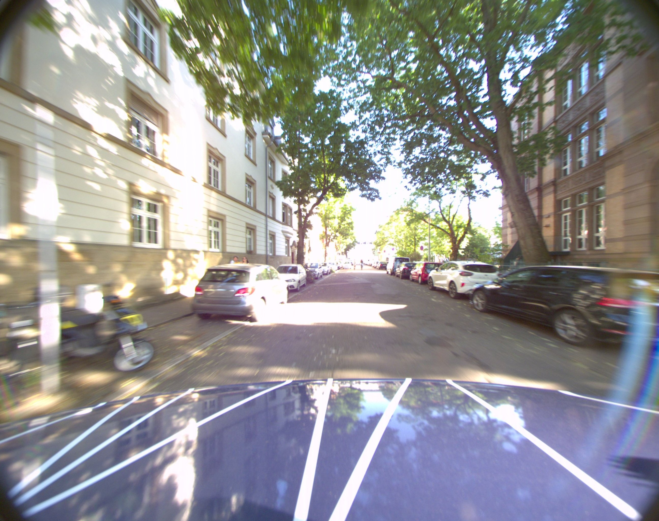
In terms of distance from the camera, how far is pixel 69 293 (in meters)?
5.60

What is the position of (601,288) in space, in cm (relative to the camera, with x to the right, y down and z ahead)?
(462, 43, 394)

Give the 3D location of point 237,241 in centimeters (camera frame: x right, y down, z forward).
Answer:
(-547, -127, 1362)

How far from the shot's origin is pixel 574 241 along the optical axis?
14369 mm

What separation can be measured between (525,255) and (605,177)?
6423 millimetres

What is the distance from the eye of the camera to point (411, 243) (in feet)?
118

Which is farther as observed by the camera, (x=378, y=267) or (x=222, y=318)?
(x=378, y=267)

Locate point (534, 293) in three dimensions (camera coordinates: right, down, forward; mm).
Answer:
(4448, 673, 5062)

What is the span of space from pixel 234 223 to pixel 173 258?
4964 millimetres

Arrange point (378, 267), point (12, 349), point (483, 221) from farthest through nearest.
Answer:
point (483, 221), point (378, 267), point (12, 349)

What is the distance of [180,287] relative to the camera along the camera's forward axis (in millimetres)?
9114

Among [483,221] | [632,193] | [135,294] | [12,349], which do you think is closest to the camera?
[12,349]

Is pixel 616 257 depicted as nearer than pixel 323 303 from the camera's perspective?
No

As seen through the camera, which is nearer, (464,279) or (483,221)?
(464,279)

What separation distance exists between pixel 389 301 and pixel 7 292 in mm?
9804

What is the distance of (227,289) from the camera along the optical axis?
5747 mm

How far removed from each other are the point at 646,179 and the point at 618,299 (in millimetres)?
11323

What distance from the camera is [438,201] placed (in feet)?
76.1

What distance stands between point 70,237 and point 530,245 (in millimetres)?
16728

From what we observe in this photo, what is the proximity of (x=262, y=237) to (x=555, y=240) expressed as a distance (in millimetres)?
20423

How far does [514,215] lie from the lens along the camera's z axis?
1163 centimetres

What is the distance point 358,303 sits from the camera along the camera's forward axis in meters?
8.65

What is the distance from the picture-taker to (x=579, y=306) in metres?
4.08
